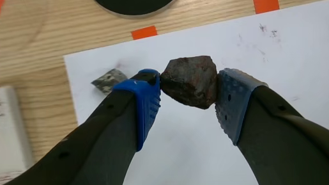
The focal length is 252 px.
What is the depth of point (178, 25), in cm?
20.4
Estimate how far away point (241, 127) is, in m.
0.125
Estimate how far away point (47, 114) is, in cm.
20.2
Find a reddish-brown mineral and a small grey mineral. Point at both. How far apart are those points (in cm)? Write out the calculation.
Reddish-brown mineral: pixel (190, 81), depth ≈ 13.2 cm
Small grey mineral: pixel (110, 80), depth ≈ 18.1 cm
Offset across the image ≈ 5.3 cm
Depth offset = 18.1 - 13.2 = 4.9 cm
Distance = sqrt(offset across the image^2 + depth offset^2) = sqrt(5.3^2 + 4.9^2) = 7.2 cm
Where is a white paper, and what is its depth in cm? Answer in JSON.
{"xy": [292, 85], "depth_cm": 20.6}
